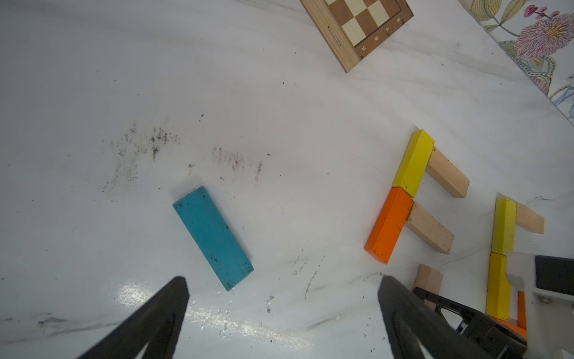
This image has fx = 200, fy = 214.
The spot at pixel (x=427, y=42) is further than the spot at pixel (x=373, y=93) by how much?
1. 1.1 centimeters
2. 2.3 centimeters
3. 4.7 centimeters
4. 0.5 centimeters
Answer:
3
The yellow block located at (x=415, y=163) is further than the spot at pixel (x=226, y=86) by how much?
1. 6.1 centimeters
2. 3.0 centimeters
Answer:
1
The spot at pixel (x=401, y=232) is further than the spot at pixel (x=263, y=42) by how much?
1. 1.0 centimeters
2. 0.4 centimeters
3. 2.1 centimeters
4. 4.5 centimeters
Answer:
4
The spot at pixel (x=413, y=56) is further than the orange block located at (x=390, y=225) by how much?
1. 11.3 centimeters
2. 21.3 centimeters
3. 6.0 centimeters
Answer:
3
Camera-to-spot at pixel (x=305, y=185) range?
1. 23.3 centimeters
2. 37.9 centimeters
Answer:
1
